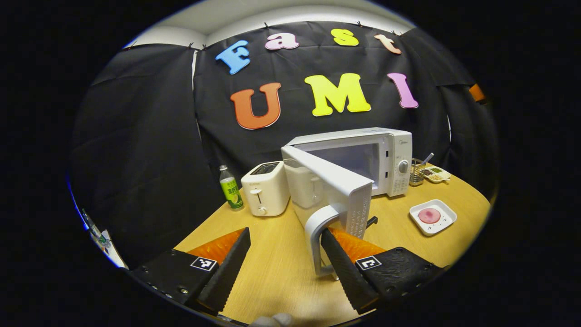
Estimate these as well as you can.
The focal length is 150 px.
pixel (326, 128) distance from lens ... 74.8 cm
pixel (335, 220) range from camera ... 12.7 cm
pixel (351, 220) depth value ... 11.5 cm
pixel (335, 220) / pixel (326, 128) distance ... 70.5 cm
